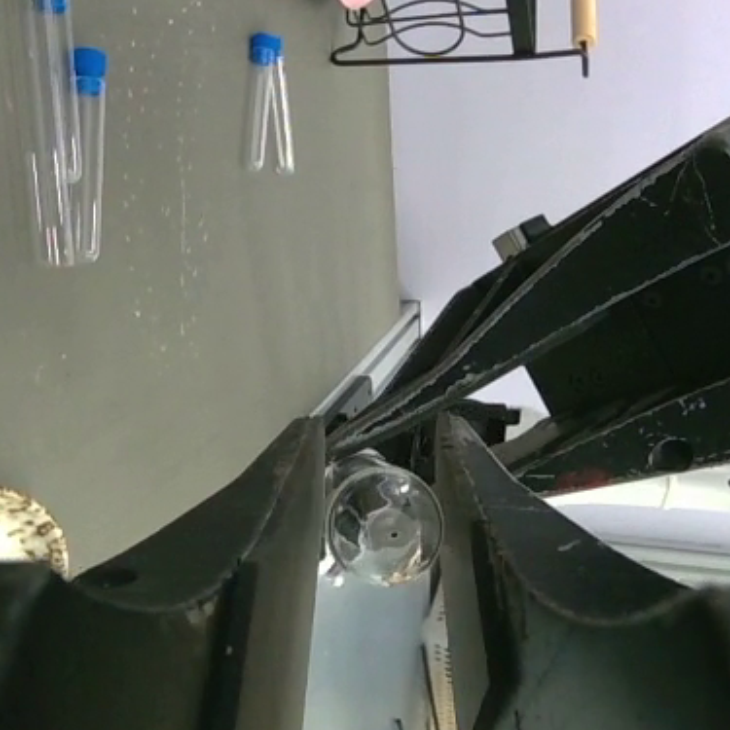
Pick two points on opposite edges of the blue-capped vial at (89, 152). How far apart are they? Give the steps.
True span ≈ 8.8 cm
Edges: (89, 47), (89, 261)
Span in pixels = 261 - 47 = 214 px
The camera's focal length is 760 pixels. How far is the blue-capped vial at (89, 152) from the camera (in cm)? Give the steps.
Depth = focal length × true span / span in pixels = 760 × 8.8 / 214 = 31.3 cm
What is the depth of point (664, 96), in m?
0.730
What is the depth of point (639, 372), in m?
0.188
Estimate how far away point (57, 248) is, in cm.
30.9
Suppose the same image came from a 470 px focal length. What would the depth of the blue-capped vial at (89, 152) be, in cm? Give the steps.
Depth = focal length × true span / span in pixels = 470 × 8.8 / 214 = 19.3 cm
